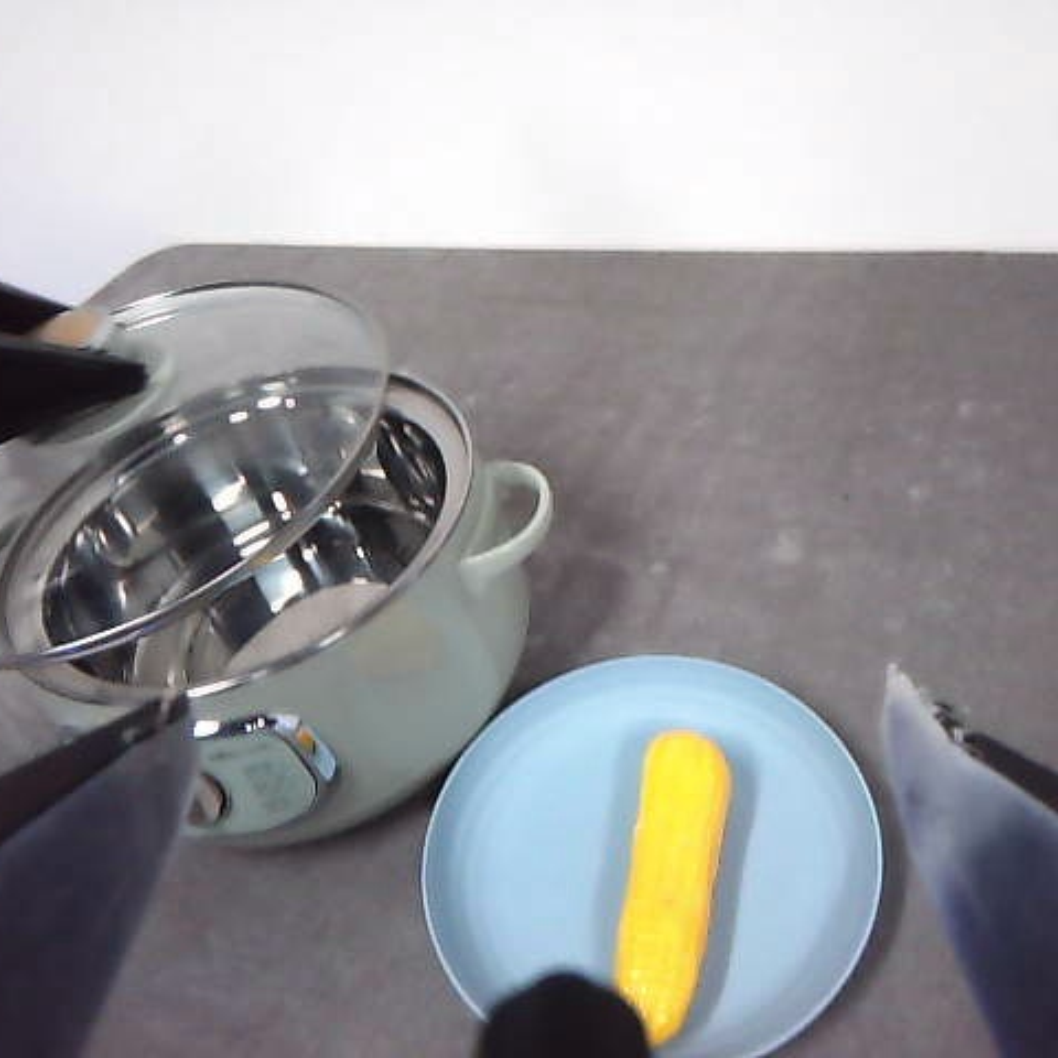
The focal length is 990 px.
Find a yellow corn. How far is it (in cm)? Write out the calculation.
Position in the image: (686, 787)
Edges: (630, 882), (710, 894)
Span in pixels = sqrt((710 - 630)^2 + (894 - 882)^2) = 81 px
Real span ≈ 3.3 cm
Depth = focal length * real span / span in pixels = 990 * 3.3 / 81 = 40.3 cm
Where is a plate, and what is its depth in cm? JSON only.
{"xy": [538, 803], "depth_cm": 47.9}
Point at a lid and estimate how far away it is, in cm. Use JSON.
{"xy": [142, 505], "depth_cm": 53.6}
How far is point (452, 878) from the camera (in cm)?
45.4
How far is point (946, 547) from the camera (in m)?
0.548
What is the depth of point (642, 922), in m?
0.393
